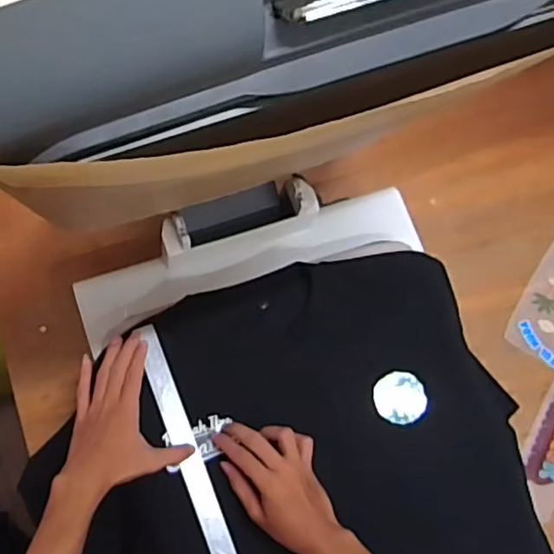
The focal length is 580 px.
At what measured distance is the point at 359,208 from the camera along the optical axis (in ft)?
2.536

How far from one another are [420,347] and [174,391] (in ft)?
0.920

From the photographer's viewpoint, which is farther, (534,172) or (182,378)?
(534,172)

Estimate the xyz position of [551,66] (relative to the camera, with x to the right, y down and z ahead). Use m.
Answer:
(0.372, -0.288, 0.987)

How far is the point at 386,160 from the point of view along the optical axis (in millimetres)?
895

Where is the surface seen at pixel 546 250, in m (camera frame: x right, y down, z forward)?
(0.339, -0.024, 0.868)

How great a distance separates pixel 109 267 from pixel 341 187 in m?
0.338

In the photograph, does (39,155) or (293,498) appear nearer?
(39,155)

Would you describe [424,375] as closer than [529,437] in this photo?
Yes

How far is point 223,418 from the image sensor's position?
0.625m

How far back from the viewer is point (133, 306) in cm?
66.5

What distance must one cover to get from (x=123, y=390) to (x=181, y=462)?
10.0cm

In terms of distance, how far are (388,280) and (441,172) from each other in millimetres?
267

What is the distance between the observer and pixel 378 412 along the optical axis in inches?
26.43

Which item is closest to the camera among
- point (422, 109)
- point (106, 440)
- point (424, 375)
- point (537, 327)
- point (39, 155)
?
point (39, 155)

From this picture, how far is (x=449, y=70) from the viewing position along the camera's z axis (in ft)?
0.996

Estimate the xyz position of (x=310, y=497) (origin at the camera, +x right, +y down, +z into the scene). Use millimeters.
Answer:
(32, 228, 587)

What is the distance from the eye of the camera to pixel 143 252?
757 mm

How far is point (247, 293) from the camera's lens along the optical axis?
2.397ft

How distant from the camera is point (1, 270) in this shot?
2.366 ft

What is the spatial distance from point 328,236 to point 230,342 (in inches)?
6.86

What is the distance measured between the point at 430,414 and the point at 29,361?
48.8cm

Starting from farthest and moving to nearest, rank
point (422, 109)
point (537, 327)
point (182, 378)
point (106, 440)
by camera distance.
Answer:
point (422, 109) > point (537, 327) > point (182, 378) > point (106, 440)
